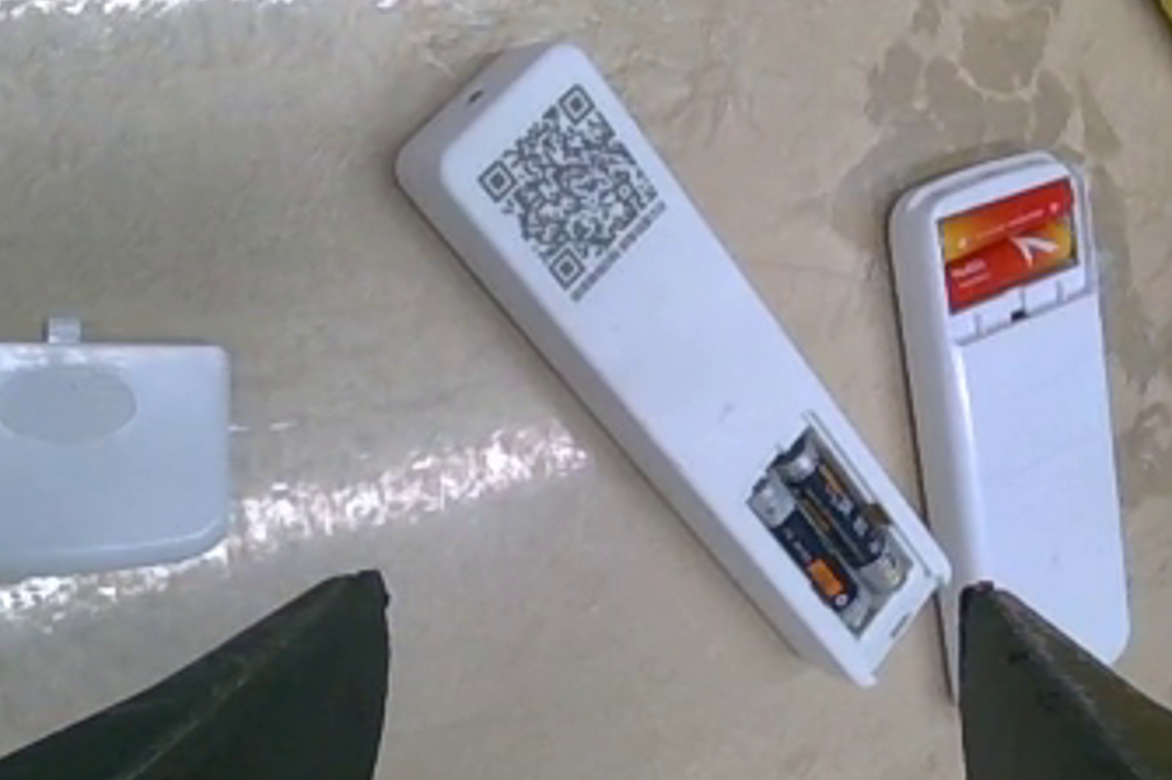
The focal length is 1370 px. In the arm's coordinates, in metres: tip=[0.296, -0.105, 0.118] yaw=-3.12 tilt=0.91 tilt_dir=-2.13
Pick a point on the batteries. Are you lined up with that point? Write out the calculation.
Batteries: pixel (1012, 243)
Spot straight below the gripper: (328, 461)
Gap right in the picture: about 0.155 m
Gap up in the picture: about 0.038 m
Picture right, in the arm's axes = (cos(yaw), sin(yaw)) = (cos(-3.12), sin(-3.12)) = (-1.000, -0.022)
Picture up, in the arm's axes = (-sin(yaw), cos(yaw)) = (0.022, -1.000)
Move = gap right * picture right + gap up * picture up = 0.155 * (-1.000, -0.022) + 0.038 * (0.022, -1.000) = (-0.154, -0.041) m
Target = tip + move = (0.296, -0.105) + (-0.154, -0.041) = (0.142, -0.146) m
Distance to move = sqrt((-0.154)^2 + (-0.041)^2) = 0.159 m
Lined up (within 0.02 m)? 0.159 >= 0.02, so no
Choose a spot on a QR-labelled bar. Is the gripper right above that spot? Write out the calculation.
QR-labelled bar: pixel (634, 320)
Spot straight below the gripper: (328, 461)
Gap right in the picture: about 0.049 m
Gap up in the picture: about 0.024 m
Picture right, in the arm's axes = (cos(yaw), sin(yaw)) = (cos(-3.12), sin(-3.12)) = (-1.000, -0.022)
Picture up, in the arm's axes = (-sin(yaw), cos(yaw)) = (0.022, -1.000)
Move = gap right * picture right + gap up * picture up = 0.049 * (-1.000, -0.022) + 0.024 * (0.022, -1.000) = (-0.048, -0.025) m
Target = tip + move = (0.296, -0.105) + (-0.048, -0.025) = (0.248, -0.130) m
Distance to move = sqrt((-0.048)^2 + (-0.025)^2) = 0.054 m
Lined up (within 0.02 m)? 0.054 >= 0.02, so no
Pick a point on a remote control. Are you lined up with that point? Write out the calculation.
Remote control: pixel (1030, 463)
Spot straight below the gripper: (328, 461)
Gap right in the picture: about 0.161 m
Gap up in the picture: about -0.013 m
Picture right, in the arm's axes = (cos(yaw), sin(yaw)) = (cos(-3.12), sin(-3.12)) = (-1.000, -0.022)
Picture up, in the arm's axes = (-sin(yaw), cos(yaw)) = (0.022, -1.000)
Move = gap right * picture right + gap up * picture up = 0.161 * (-1.000, -0.022) + (-0.013) * (0.022, -1.000) = (-0.161, 0.009) m
Target = tip + move = (0.296, -0.105) + (-0.161, 0.009) = (0.135, -0.096) m
Distance to move = sqrt((-0.161)^2 + 0.009^2) = 0.161 m
Lined up (within 0.02 m)? 0.161 >= 0.02, so no
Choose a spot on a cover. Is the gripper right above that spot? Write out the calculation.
Cover: pixel (57, 449)
Spot straight below the gripper: (328, 461)
Gap right in the picture: about -0.044 m
Gap up in the picture: about 0.007 m
Picture right, in the arm's axes = (cos(yaw), sin(yaw)) = (cos(-3.12), sin(-3.12)) = (-1.000, -0.022)
Picture up, in the arm's axes = (-sin(yaw), cos(yaw)) = (0.022, -1.000)
Move = gap right * picture right + gap up * picture up = -0.044 * (-1.000, -0.022) + 0.007 * (0.022, -1.000) = (0.044, -0.006) m
Target = tip + move = (0.296, -0.105) + (0.044, -0.006) = (0.340, -0.111) m
Distance to move = sqrt(0.044^2 + (-0.006)^2) = 0.044 m
Lined up (within 0.02 m)? 0.044 >= 0.02, so no
